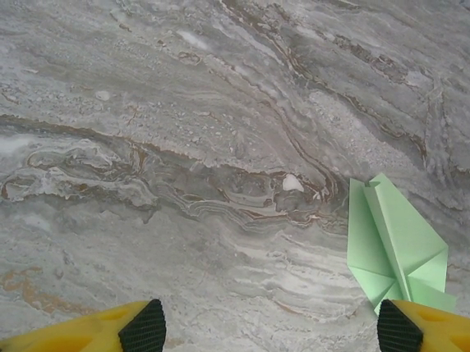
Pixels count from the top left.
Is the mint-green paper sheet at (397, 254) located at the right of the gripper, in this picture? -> yes
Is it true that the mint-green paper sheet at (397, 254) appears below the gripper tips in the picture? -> no
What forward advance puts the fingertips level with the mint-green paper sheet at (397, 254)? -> roughly 7.6 in
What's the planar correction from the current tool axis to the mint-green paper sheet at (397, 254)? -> right by 4.9 in / down by 4.5 in
